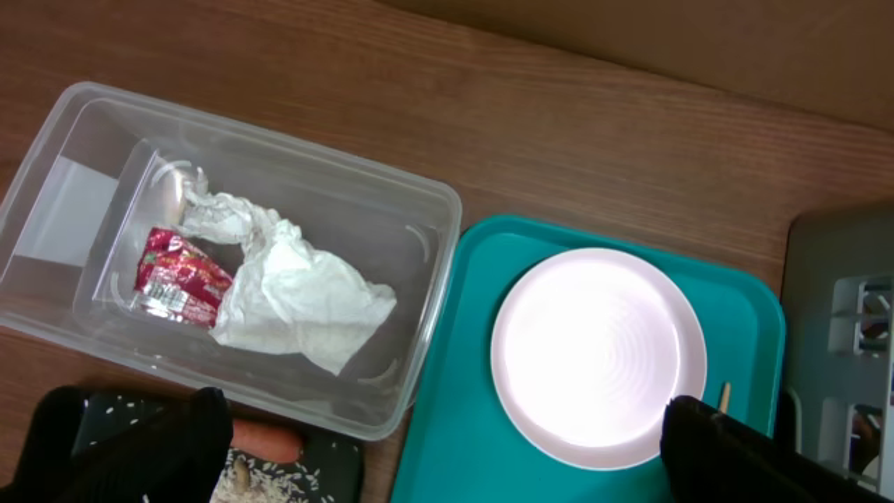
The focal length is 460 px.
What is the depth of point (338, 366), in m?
0.387
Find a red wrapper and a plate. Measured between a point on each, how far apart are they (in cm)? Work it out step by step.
Red wrapper: pixel (182, 285), depth ~ 38.0 cm
Plate: pixel (597, 343), depth ~ 40.7 cm
Offset in the image plane ~ 36.2 cm
Depth offset = 40.7 - 38.0 = 2.7 cm
Straight-line distance = sqrt(offset in the image plane**2 + depth offset**2) = sqrt(36.2**2 + 2.7**2) = 36.3 cm
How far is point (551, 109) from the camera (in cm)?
45.1
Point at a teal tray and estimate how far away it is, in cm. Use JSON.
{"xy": [470, 461], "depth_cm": 39.3}
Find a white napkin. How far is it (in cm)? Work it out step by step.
Pixel: (302, 306)
Edges: (224, 344), (299, 231)
Apparent span = sqrt((299 - 224)**2 + (344 - 231)**2) = 136 px
True span ~ 10.6 cm
Depth = focal length * true span / apparent span = 460 * 10.6 / 136 = 35.9 cm
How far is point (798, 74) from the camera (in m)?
0.405
